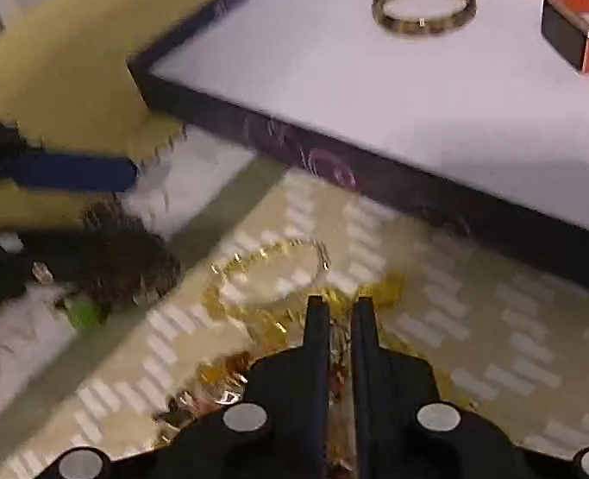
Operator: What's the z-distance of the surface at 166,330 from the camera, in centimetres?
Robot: The camera is 19.6 cm from the surface at 166,330.
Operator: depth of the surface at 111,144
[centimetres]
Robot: That's 28.0 cm.
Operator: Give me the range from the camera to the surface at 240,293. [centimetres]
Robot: The depth is 19.9 cm.
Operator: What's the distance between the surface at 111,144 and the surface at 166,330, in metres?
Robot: Straight line: 0.131 m.
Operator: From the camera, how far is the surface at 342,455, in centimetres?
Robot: It's 14.8 cm away.
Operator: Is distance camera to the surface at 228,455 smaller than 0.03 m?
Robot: no
